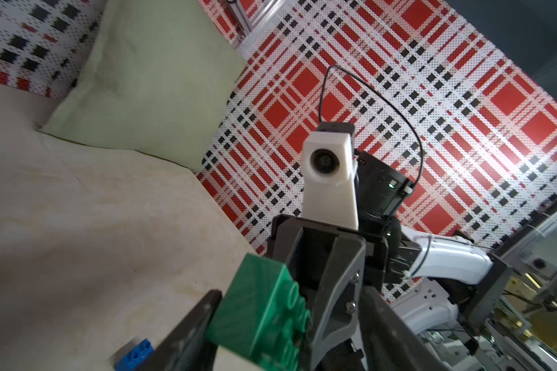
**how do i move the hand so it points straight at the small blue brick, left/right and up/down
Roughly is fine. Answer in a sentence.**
The gripper is lined up with the small blue brick once it moves 18 centimetres left and 20 centimetres down.

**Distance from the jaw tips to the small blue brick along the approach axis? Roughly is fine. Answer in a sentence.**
The axial distance from the jaws to the small blue brick is 7 centimetres.

